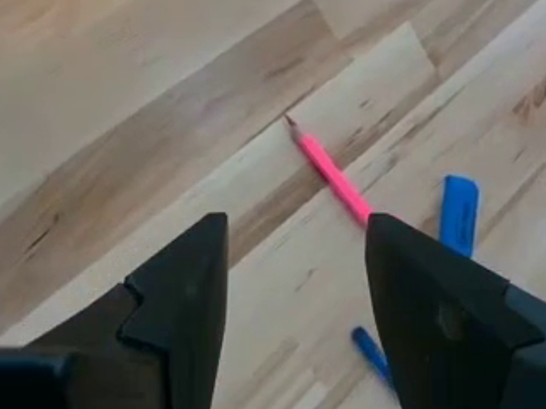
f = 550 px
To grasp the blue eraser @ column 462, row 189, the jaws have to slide right.
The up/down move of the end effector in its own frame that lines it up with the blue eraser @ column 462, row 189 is 0.082 m down.
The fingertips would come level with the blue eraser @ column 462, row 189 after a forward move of 0.206 m.
